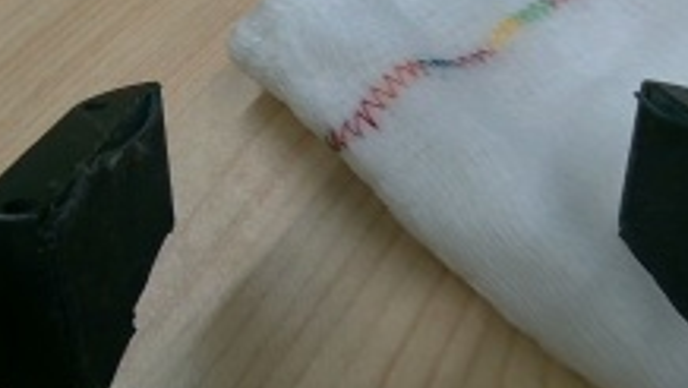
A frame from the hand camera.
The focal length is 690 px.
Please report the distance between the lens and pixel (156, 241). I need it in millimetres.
About 96 millimetres.
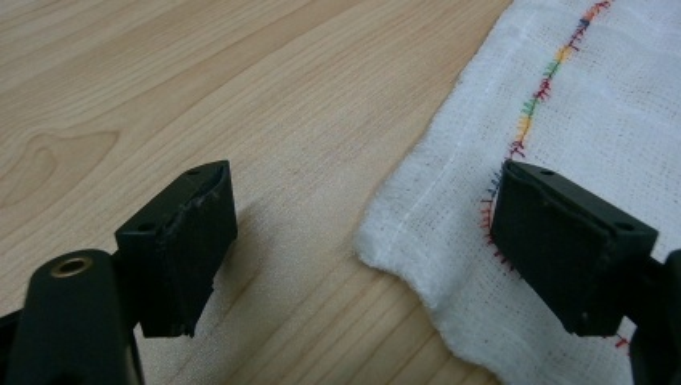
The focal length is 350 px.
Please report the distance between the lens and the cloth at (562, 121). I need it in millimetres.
About 121 millimetres.
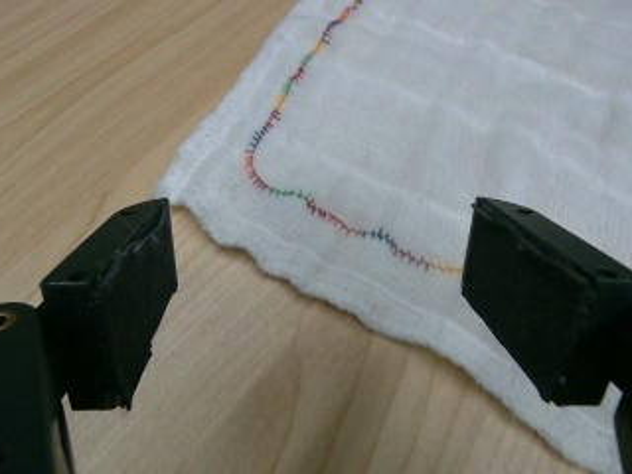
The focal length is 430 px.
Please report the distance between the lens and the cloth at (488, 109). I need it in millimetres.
About 191 millimetres.
